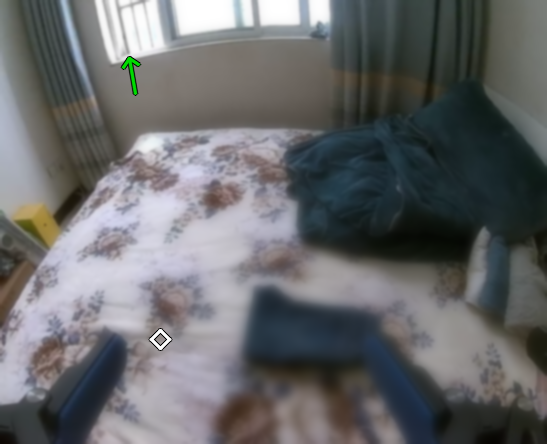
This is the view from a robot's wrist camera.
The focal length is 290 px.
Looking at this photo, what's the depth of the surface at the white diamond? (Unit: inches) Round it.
26 in
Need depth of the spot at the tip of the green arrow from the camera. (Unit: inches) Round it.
61 in
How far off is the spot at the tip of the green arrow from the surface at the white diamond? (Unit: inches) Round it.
71 in
